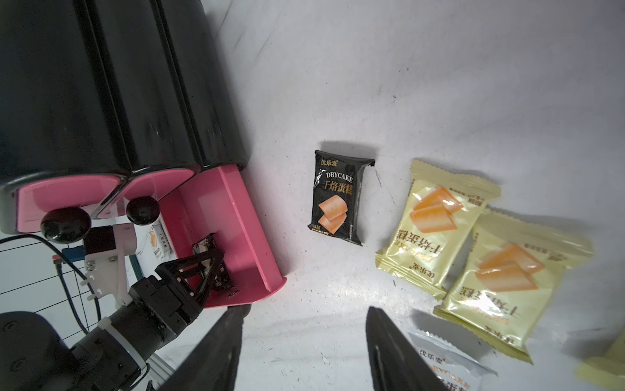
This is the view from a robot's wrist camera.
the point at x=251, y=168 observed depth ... 26.7cm
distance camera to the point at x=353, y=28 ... 17.8cm
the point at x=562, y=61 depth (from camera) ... 11.8cm
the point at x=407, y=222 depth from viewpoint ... 16.0cm
